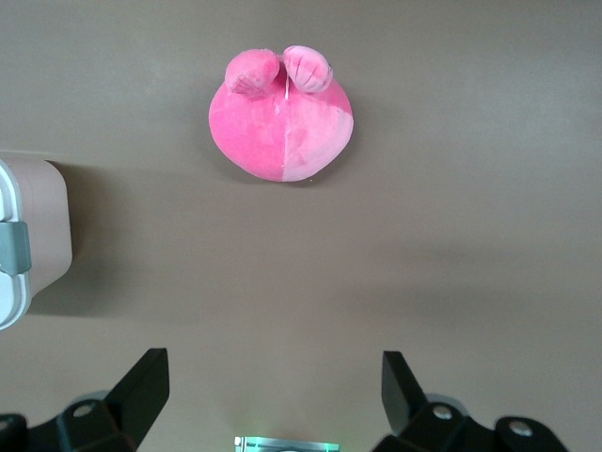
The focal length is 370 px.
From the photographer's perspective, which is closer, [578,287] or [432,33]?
[432,33]

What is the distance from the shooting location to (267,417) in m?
0.66

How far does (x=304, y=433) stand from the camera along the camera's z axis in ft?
2.19

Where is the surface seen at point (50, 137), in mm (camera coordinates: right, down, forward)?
(-390, -139, 555)

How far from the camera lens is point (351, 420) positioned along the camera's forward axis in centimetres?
66.2

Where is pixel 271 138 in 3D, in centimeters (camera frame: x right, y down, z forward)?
(-3.8, -10.4, 42.8)

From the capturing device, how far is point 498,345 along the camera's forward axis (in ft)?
2.06

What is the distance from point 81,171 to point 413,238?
0.54 meters

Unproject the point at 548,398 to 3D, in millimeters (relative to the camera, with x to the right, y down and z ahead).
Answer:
(442, 309, 650)

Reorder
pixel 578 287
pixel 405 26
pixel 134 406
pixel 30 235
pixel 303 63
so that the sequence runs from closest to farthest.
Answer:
pixel 134 406, pixel 303 63, pixel 30 235, pixel 405 26, pixel 578 287

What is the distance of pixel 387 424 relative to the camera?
663mm

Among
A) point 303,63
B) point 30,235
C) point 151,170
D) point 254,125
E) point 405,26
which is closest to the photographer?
point 303,63

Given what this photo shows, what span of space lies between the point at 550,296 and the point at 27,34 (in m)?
0.91

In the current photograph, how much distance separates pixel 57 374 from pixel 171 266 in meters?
0.30

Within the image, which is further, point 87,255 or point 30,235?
point 87,255

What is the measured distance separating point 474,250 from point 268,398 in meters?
0.44

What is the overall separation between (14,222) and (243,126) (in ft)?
0.94

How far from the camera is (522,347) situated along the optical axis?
628mm

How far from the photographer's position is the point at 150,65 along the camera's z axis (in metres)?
0.53

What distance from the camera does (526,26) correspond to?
1.705 ft

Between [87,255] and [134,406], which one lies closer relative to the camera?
[134,406]

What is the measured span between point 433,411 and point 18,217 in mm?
507

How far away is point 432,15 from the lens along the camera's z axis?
0.52m
